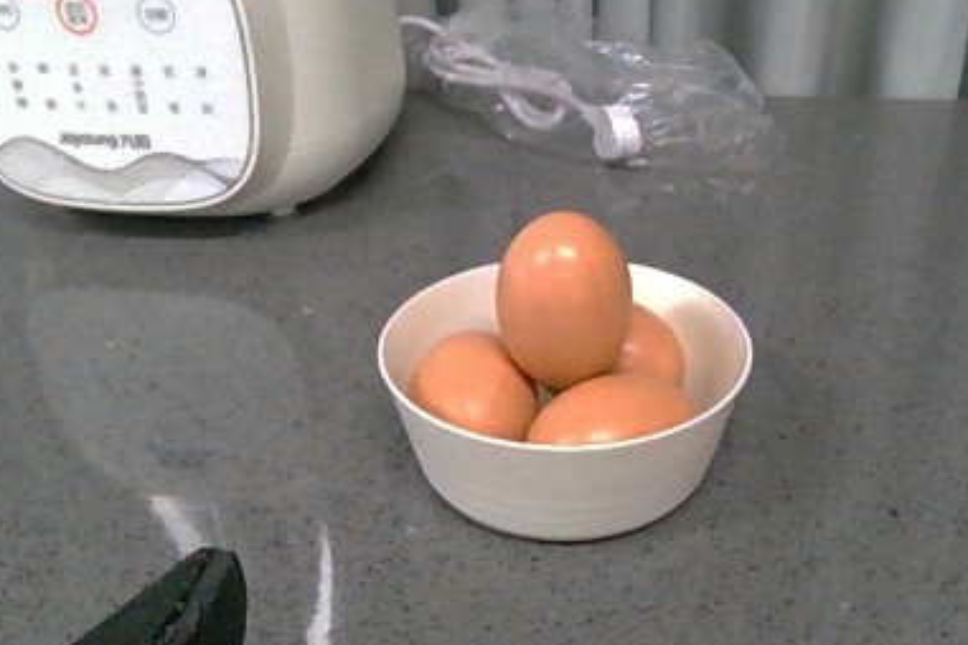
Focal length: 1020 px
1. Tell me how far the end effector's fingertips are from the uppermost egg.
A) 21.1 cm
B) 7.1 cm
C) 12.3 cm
A
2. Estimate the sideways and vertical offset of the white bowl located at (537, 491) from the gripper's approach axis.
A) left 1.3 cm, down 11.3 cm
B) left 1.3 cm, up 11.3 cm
A
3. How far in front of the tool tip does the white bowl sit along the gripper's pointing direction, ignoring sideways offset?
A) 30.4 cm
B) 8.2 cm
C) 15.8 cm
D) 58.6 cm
C
